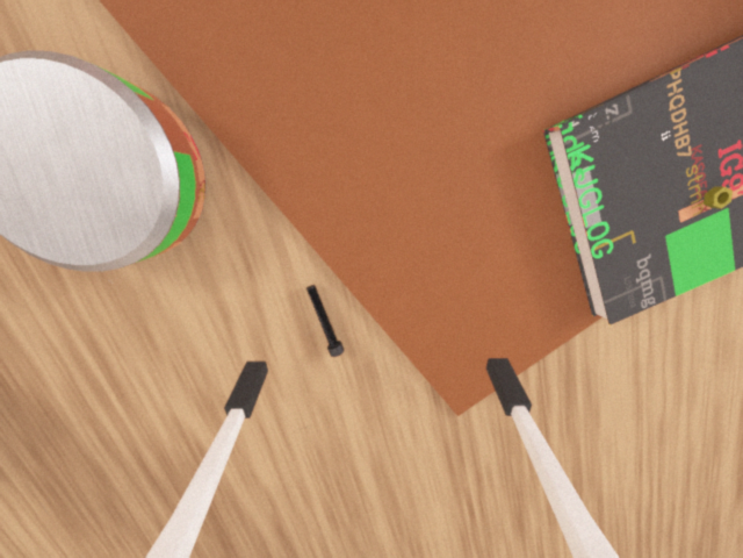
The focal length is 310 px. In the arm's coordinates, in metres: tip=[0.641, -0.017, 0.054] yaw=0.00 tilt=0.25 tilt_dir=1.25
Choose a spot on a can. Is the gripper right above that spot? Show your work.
Can: at (92, 165)
Going straight down, the gripper lands at: (369, 319)
Gap right in the picture ≈ -0.111 m
Gap up in the picture ≈ 0.086 m
Picture right, in the arm's axes = (cos(yaw), sin(yaw)) = (cos(0.00), sin(0.00)) = (1.000, 0.000)
Picture up, in the arm's axes = (-sin(yaw), cos(yaw)) = (0.000, 1.000)
Move = gap right × picture right + gap up × picture up = -0.111 × (1.000, 0.000) + 0.086 × (0.000, 1.000) = (-0.111, 0.086) m
Target = tip + move = (0.641, -0.017) + (-0.111, 0.086) = (0.530, 0.069) m
Distance to move = √((-0.111)² + 0.086²) = 0.140 m
Lined up (within 0.02 m)? 0.140 ≥ 0.02, so no
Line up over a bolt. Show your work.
Bolt: at (325, 322)
Going straight down, the gripper lands at: (369, 319)
Gap right in the picture ≈ -0.025 m
Gap up in the picture ≈ 0.002 m
Picture right, in the arm's axes = (cos(yaw), sin(yaw)) = (cos(0.00), sin(0.00)) = (1.000, 0.000)
Picture up, in the arm's axes = (-sin(yaw), cos(yaw)) = (0.000, 1.000)
Move = gap right × picture right + gap up × picture up = -0.025 × (1.000, 0.000) + 0.002 × (0.000, 1.000) = (-0.025, 0.002) m
Target = tip + move = (0.641, -0.017) + (-0.025, 0.002) = (0.616, -0.015) m
Distance to move = √((-0.025)² + 0.002²) = 0.025 m
Lined up to begin with (within 0.02 m)? 0.025 ≥ 0.02, so no
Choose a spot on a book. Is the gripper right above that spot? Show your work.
Book: at (655, 184)
Going straight down, the gripper lands at: (369, 319)
Gap right in the picture ≈ 0.148 m
Gap up in the picture ≈ 0.076 m
Picture right, in the arm's axes = (cos(yaw), sin(yaw)) = (cos(0.00), sin(0.00)) = (1.000, 0.000)
Picture up, in the arm's axes = (-sin(yaw), cos(yaw)) = (0.000, 1.000)
Move = gap right × picture right + gap up × picture up = 0.148 × (1.000, 0.000) + 0.076 × (0.000, 1.000) = (0.148, 0.076) m
Target = tip + move = (0.641, -0.017) + (0.148, 0.076) = (0.789, 0.059) m
Distance to move = √(0.148² + 0.076²) = 0.166 m
Lined up (within 0.02 m)? 0.166 ≥ 0.02, so no
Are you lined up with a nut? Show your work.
Nut: at (718, 198)
Going straight down, the gripper lands at: (369, 319)
Gap right in the picture ≈ 0.185 m
Gap up in the picture ≈ 0.069 m
Picture right, in the arm's axes = (cos(yaw), sin(yaw)) = (cos(0.00), sin(0.00)) = (1.000, 0.000)
Picture up, in the arm's axes = (-sin(yaw), cos(yaw)) = (0.000, 1.000)
Move = gap right × picture right + gap up × picture up = 0.185 × (1.000, 0.000) + 0.069 × (0.000, 1.000) = (0.185, 0.069) m
Target = tip + move = (0.641, -0.017) + (0.185, 0.069) = (0.826, 0.052) m
Distance to move = √(0.185² + 0.069²) = 0.197 m
Lined up (within 0.02 m)? 0.197 ≥ 0.02, so no
